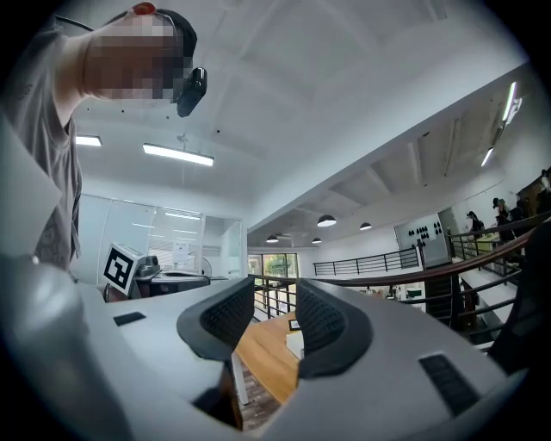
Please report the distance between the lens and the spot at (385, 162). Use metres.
3.158 m.
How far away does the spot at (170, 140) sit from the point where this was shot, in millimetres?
2133 mm.
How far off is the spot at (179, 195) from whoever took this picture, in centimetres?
257.0 cm.
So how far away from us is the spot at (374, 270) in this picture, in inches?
206.5 in.
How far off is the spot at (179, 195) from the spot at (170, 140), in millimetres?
1246 mm.
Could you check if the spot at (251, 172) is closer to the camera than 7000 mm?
Yes.
